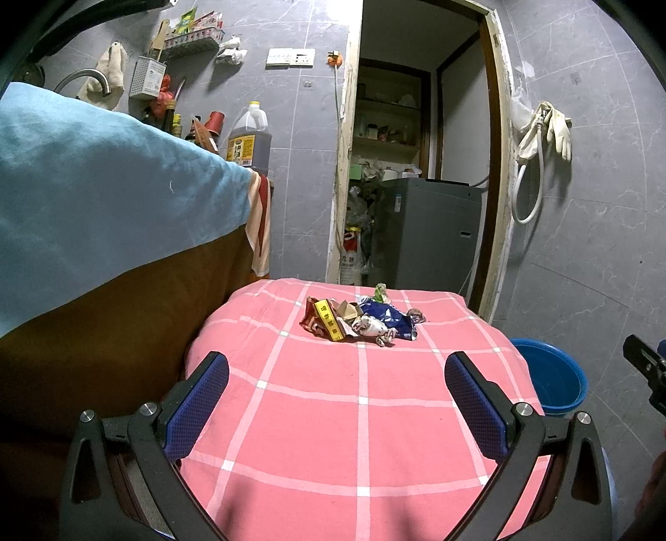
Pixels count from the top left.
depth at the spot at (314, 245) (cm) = 88.1
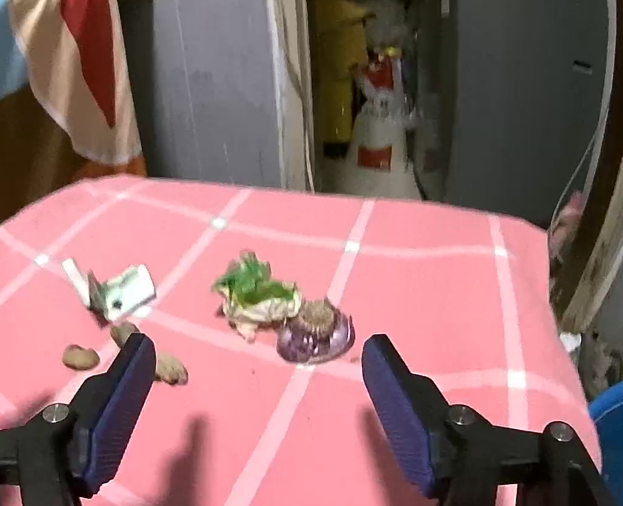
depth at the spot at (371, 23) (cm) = 132.8
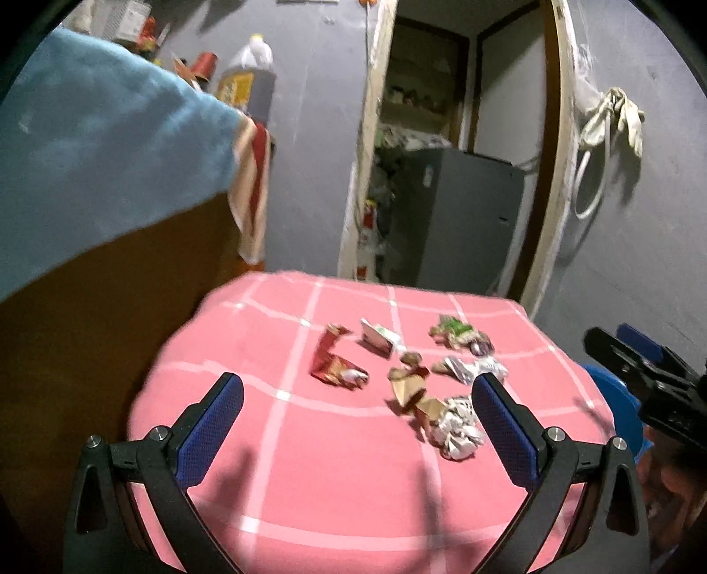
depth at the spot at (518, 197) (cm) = 109.1
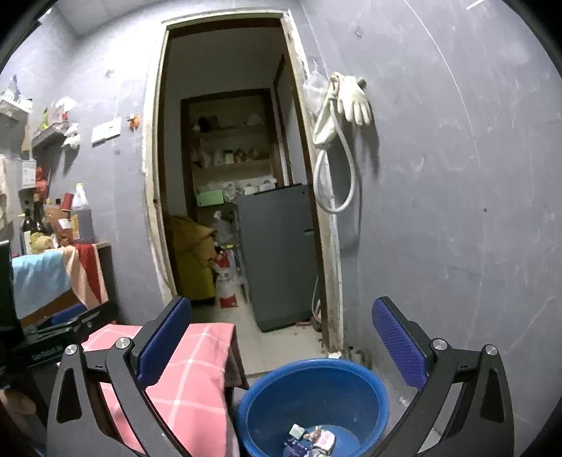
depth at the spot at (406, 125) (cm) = 47.5
